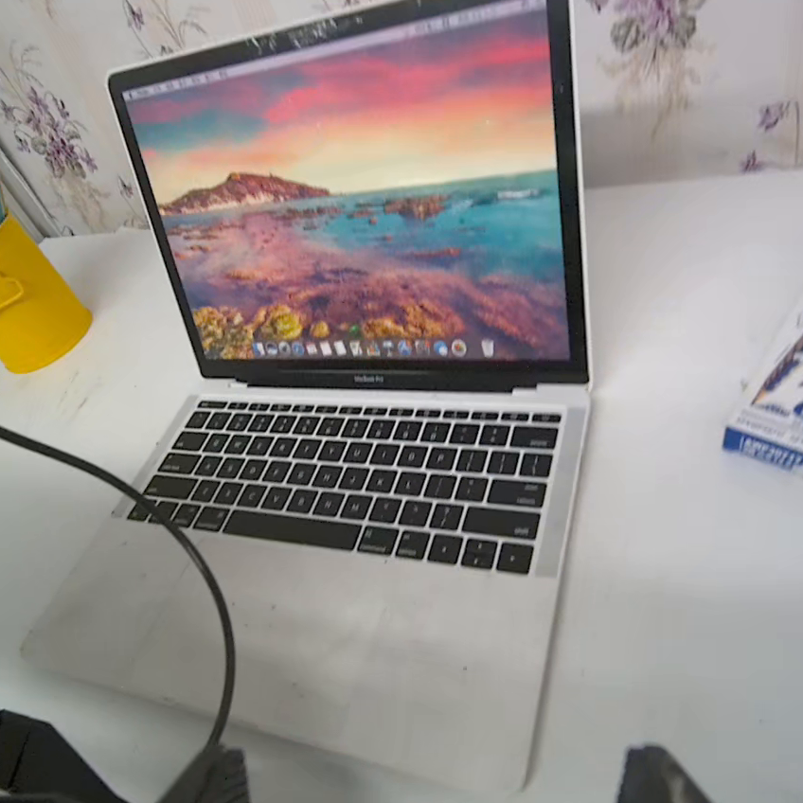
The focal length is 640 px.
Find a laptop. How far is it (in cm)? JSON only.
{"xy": [353, 152], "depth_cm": 36.6}
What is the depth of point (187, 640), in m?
0.34
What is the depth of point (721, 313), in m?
0.40
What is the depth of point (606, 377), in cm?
38.8
